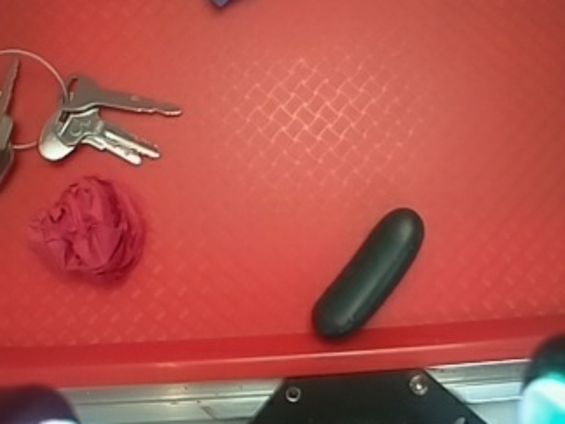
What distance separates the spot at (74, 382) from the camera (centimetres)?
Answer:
30.4 centimetres
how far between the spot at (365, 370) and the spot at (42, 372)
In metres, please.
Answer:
0.170 metres
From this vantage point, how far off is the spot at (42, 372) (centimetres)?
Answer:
30.5 centimetres
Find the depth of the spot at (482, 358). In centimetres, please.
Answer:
29.5 centimetres
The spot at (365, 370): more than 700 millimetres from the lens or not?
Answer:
no
